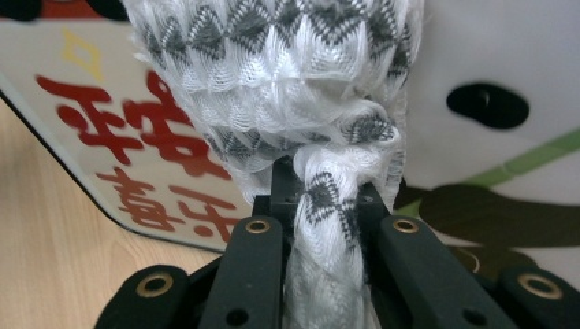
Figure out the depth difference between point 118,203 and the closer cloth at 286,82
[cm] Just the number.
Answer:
12.7
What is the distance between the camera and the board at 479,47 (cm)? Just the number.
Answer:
7.3
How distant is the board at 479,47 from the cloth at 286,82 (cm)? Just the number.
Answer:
4.9
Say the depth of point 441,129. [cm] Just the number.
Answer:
9.0
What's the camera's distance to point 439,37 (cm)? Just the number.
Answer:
6.9
